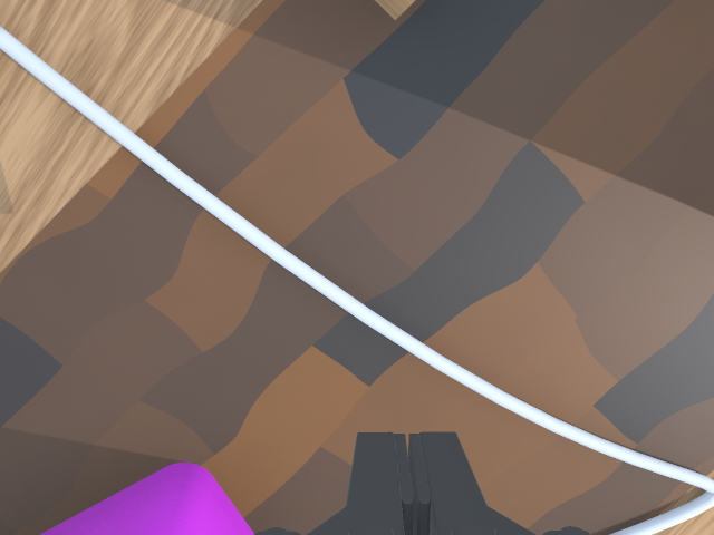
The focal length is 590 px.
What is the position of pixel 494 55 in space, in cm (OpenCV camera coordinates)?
(4.8, -7.4, 20.6)

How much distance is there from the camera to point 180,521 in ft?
0.671

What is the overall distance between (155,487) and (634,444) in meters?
0.196

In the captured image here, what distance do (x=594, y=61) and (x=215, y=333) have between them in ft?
0.554

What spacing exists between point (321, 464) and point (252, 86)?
149 mm

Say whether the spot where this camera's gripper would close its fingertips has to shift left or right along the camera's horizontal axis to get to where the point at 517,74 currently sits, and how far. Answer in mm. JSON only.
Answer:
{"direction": "right", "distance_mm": 46}

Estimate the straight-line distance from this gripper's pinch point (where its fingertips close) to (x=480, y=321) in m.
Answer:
0.117

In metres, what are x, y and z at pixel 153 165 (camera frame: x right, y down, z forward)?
(-0.069, -0.035, 0.201)

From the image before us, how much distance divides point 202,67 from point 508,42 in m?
0.105

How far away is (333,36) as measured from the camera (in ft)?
0.658

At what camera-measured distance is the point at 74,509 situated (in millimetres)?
238

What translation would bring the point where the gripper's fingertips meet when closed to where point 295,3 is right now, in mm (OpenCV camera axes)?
(-31, -130, 73)

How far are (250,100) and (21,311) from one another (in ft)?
0.370

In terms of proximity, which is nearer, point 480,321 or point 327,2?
point 327,2

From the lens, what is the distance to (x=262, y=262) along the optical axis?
8.60 inches

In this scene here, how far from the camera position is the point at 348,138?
21.0cm

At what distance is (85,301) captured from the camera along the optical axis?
216 millimetres

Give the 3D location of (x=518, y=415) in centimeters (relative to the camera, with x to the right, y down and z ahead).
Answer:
(6.6, 6.1, 24.4)

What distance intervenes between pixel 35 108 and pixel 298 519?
0.186 meters

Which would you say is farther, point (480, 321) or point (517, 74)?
point (480, 321)

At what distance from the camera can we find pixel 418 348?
226mm

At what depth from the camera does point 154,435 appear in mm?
232

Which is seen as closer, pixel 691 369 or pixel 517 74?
pixel 517 74

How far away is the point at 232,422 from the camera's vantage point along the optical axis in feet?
0.767
